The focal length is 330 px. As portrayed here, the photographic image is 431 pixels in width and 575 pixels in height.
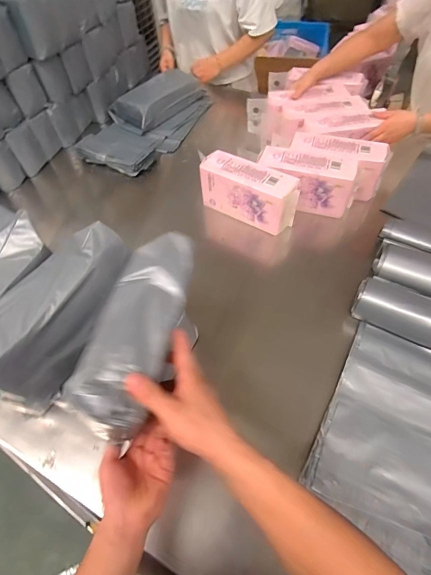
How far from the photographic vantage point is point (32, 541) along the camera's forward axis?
47.90 inches

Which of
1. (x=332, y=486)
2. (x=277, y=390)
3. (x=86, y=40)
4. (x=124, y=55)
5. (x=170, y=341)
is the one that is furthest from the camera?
(x=124, y=55)

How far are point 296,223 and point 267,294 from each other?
253mm

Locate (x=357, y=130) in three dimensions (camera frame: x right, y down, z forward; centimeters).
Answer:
(41.1, -45.3, 94.8)

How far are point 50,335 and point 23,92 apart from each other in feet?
2.975

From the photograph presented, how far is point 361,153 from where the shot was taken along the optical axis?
863 mm

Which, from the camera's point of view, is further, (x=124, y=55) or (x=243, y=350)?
(x=124, y=55)

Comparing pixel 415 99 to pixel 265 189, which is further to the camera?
pixel 415 99

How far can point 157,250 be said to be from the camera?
473mm

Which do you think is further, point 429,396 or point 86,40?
point 86,40

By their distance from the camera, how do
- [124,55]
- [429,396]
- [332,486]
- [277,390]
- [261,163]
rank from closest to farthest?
[332,486] < [429,396] < [277,390] < [261,163] < [124,55]

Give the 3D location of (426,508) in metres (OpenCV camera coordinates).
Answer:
(0.339, 0.354, 0.526)

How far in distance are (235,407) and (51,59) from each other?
1.163 m

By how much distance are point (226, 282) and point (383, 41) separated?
3.142ft

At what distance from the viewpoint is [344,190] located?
84.8 cm

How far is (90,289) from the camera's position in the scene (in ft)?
1.681

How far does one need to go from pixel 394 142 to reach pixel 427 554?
0.952 meters

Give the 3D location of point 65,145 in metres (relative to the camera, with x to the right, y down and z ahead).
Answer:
(-0.536, -0.509, 1.174)

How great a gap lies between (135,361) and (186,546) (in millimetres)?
416

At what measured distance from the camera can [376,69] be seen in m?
1.260

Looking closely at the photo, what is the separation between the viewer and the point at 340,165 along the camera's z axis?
0.834 meters

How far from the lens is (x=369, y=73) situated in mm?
1279

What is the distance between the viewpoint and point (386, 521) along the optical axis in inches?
20.16
